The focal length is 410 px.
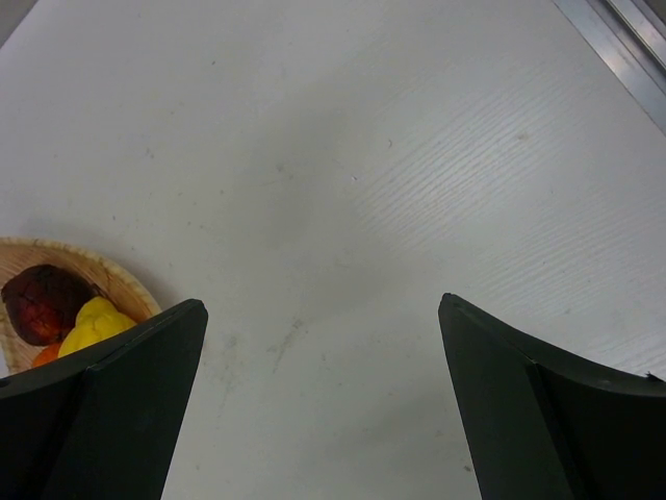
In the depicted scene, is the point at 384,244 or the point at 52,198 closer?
the point at 384,244

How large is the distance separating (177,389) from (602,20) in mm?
332

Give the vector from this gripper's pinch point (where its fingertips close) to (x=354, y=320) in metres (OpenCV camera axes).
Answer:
(0.020, 0.032, 0.170)

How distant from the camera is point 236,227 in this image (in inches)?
14.03

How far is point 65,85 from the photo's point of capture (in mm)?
432

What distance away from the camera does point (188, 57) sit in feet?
1.227

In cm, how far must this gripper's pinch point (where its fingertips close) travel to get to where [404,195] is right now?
17.7

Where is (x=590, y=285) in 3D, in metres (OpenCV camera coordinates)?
(0.166, 0.021, 0.263)

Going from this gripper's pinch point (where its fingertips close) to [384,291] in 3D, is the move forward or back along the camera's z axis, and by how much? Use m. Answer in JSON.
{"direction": "forward", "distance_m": 0.161}

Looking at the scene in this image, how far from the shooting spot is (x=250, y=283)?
0.352 meters

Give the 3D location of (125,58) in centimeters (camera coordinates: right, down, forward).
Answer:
(-20.8, -19.3, 40.2)

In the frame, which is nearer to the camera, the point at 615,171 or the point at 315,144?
the point at 615,171

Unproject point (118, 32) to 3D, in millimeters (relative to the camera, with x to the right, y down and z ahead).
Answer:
(-217, -221, 405)

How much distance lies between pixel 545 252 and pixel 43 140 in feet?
1.669

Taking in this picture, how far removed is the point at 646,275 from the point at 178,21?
16.94 inches

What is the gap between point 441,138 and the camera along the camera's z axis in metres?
0.296

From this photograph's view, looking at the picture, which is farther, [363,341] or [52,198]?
[52,198]

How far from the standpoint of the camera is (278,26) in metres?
0.342

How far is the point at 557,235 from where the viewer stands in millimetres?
270

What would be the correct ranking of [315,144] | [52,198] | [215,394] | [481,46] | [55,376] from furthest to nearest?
[52,198], [215,394], [315,144], [481,46], [55,376]

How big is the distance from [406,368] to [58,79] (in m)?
0.464

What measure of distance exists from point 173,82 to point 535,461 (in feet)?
1.344

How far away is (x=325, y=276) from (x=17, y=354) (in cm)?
33.9

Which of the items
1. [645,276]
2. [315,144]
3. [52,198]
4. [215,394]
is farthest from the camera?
[52,198]

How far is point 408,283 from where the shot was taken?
11.98 inches

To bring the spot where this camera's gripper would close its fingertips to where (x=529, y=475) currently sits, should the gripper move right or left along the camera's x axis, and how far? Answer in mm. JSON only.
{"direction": "right", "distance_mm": 44}

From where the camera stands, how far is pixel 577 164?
0.870 feet
